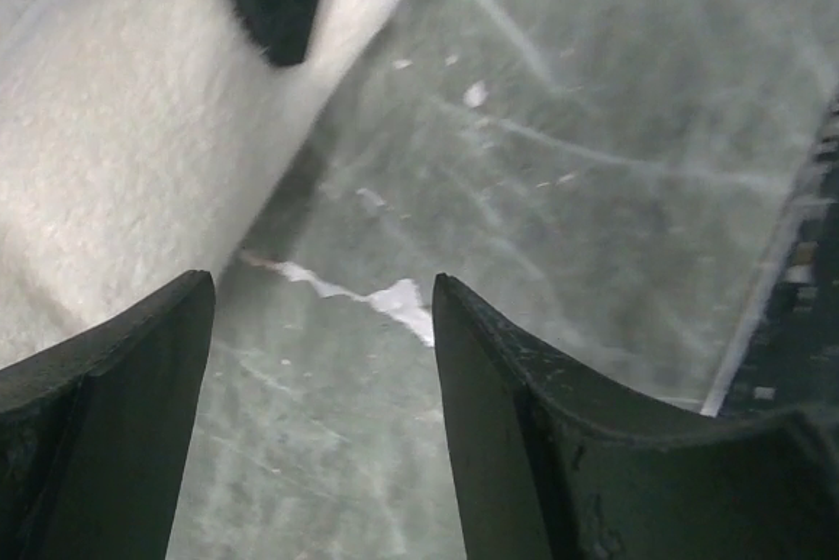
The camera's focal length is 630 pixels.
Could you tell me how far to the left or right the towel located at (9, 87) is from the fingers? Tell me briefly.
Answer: Best guess: 0.074 meters to the left.
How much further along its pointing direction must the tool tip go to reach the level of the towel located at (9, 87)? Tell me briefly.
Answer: Around 0.035 meters to go.
